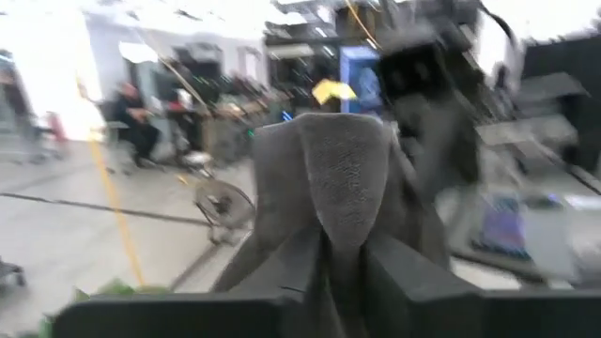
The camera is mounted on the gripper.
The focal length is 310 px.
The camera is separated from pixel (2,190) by 3989 mm.
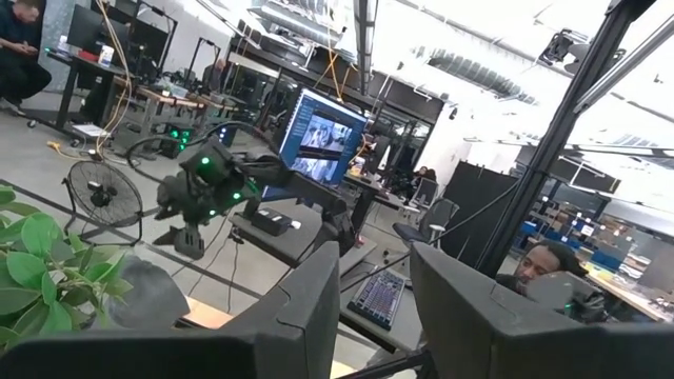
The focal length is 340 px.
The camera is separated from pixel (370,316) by 1127 mm.
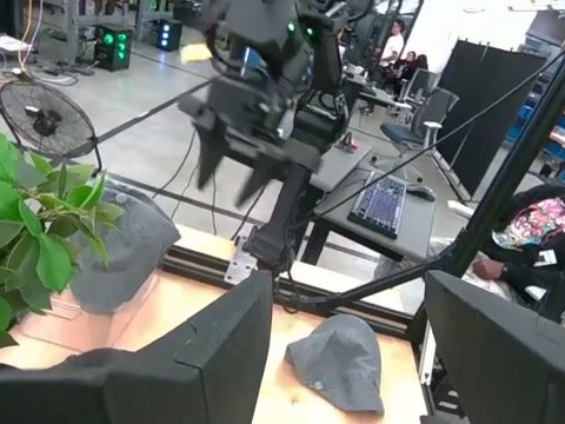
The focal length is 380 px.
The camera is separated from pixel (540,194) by 1592 mm.
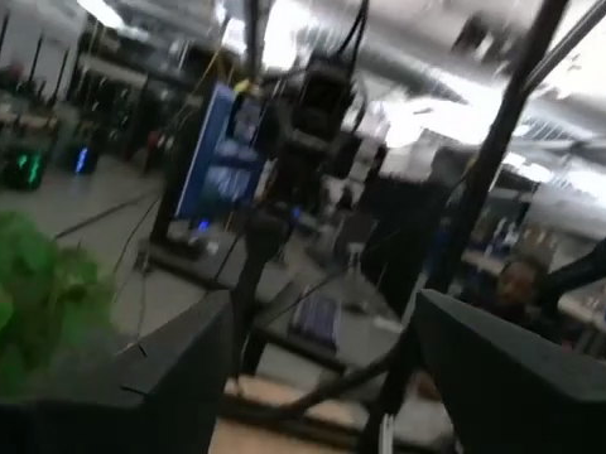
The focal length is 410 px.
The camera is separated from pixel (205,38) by 4924 mm.
